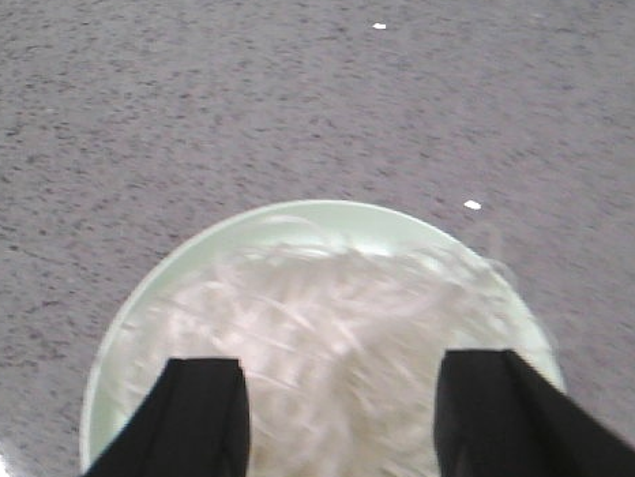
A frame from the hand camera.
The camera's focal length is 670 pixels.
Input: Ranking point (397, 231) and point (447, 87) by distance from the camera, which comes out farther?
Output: point (447, 87)
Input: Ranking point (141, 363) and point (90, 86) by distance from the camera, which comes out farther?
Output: point (90, 86)
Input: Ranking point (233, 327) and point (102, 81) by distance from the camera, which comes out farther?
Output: point (102, 81)
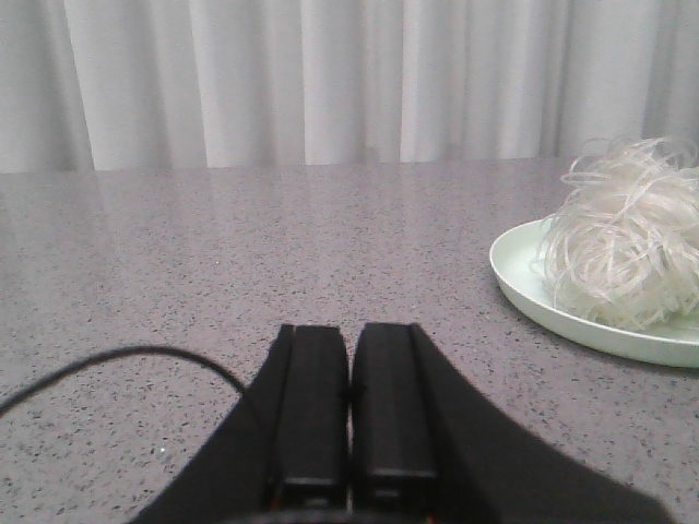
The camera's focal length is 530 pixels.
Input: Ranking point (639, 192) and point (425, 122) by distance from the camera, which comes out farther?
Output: point (425, 122)
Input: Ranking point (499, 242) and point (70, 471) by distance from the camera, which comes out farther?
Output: point (499, 242)
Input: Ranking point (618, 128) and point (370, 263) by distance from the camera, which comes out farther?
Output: point (618, 128)
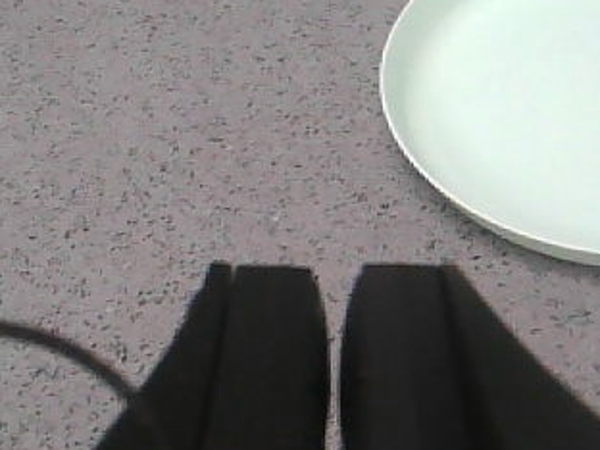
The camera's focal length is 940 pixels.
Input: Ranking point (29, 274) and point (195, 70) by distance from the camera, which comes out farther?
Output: point (195, 70)
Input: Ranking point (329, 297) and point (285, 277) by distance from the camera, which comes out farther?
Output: point (329, 297)
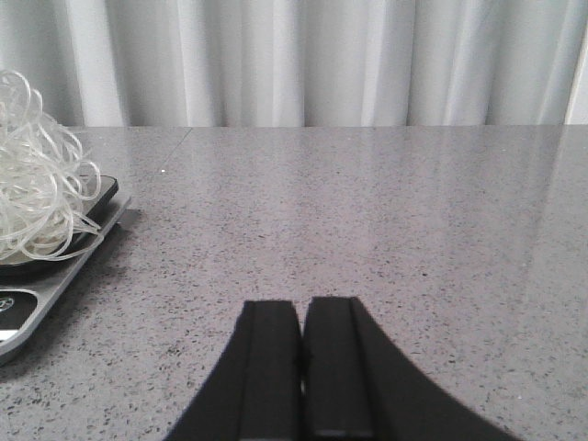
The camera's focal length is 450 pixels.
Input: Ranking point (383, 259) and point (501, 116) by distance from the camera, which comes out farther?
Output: point (501, 116)
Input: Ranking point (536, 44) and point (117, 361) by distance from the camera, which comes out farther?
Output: point (536, 44)
